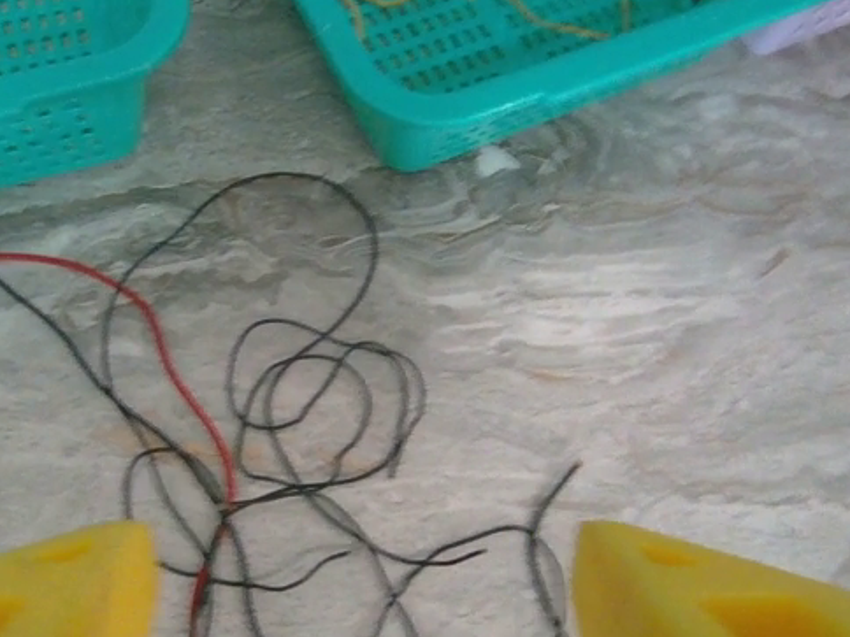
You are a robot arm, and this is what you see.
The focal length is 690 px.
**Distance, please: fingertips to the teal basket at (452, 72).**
Approx. 31 cm.

